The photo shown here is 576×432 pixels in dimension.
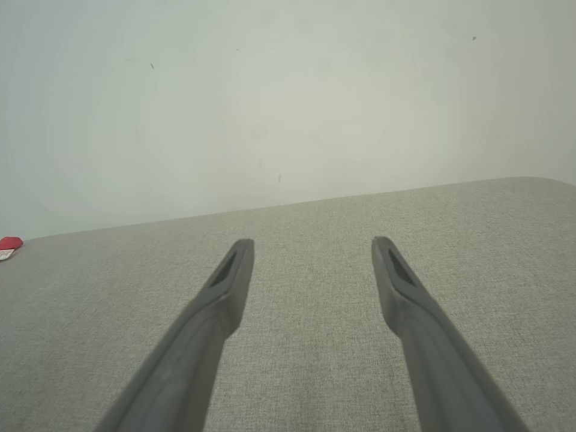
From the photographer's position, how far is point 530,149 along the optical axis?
0.528 m

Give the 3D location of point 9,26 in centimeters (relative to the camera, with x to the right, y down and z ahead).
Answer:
(-52.3, -35.8, 61.2)

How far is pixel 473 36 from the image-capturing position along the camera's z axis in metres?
0.481

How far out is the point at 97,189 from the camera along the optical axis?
73.2 cm

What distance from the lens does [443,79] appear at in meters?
0.516

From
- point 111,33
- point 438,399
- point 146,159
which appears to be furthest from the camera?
point 146,159

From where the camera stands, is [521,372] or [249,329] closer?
[521,372]

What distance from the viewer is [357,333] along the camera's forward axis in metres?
0.217

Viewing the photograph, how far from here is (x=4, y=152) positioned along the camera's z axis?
0.732 metres

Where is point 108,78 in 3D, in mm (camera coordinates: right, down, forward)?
(-342, -262, 622)

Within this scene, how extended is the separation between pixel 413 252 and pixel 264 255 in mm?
163

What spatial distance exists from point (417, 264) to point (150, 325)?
256 millimetres

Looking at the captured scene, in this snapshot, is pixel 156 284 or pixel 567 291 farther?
pixel 156 284

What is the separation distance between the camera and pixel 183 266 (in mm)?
356

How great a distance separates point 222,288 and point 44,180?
856 mm

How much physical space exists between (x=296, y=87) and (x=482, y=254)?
443 millimetres

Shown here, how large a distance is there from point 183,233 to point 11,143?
56.8 cm

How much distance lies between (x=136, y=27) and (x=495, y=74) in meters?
0.645

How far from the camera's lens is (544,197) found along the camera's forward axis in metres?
0.353

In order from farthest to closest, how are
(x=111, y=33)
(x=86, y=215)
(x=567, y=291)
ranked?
(x=86, y=215)
(x=111, y=33)
(x=567, y=291)

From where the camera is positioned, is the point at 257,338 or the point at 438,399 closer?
the point at 438,399

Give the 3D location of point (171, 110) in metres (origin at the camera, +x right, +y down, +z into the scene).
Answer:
(-0.225, -0.207, 0.626)

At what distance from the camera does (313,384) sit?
19.2 cm
